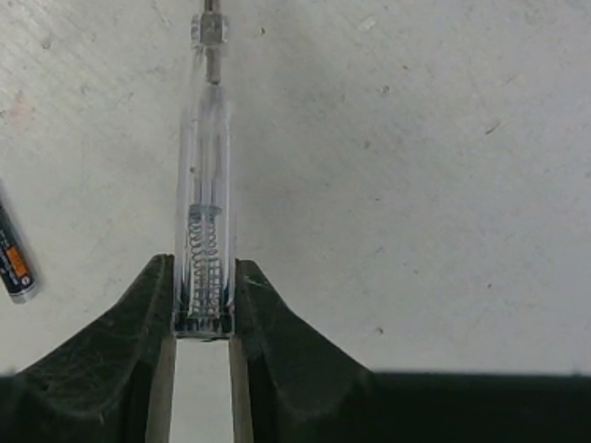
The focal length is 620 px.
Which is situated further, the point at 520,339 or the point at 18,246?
the point at 520,339

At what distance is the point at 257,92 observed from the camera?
0.189 meters

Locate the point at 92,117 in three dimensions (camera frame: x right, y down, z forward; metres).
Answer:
(-0.062, -0.032, 0.184)

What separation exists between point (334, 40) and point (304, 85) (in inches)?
0.63

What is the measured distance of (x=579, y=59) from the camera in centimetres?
19.9

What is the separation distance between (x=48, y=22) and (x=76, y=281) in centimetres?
8.7

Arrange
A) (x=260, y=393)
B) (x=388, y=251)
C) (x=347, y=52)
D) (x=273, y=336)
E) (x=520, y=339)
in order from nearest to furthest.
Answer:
(x=260, y=393) < (x=273, y=336) < (x=347, y=52) < (x=388, y=251) < (x=520, y=339)

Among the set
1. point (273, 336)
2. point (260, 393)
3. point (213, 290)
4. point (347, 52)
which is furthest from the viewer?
point (347, 52)

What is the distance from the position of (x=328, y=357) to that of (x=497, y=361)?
0.177m

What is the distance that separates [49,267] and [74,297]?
0.014 metres

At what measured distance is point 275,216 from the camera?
0.682 feet

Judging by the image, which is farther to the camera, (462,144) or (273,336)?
(462,144)

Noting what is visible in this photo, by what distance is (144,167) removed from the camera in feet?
0.636

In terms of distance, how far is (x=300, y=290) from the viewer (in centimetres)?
22.2

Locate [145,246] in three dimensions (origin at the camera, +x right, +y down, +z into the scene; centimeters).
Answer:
(-5.1, 0.9, 20.6)

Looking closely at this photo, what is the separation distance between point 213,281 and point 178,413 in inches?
5.47

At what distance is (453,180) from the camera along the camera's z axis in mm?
211

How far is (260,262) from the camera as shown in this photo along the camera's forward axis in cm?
21.5

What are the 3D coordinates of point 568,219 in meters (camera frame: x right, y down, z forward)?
(0.092, -0.001, 0.224)

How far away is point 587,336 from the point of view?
247 millimetres

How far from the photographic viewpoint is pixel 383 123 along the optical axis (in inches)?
7.84

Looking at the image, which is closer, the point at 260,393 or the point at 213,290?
the point at 260,393

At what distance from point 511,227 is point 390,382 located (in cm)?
19.8
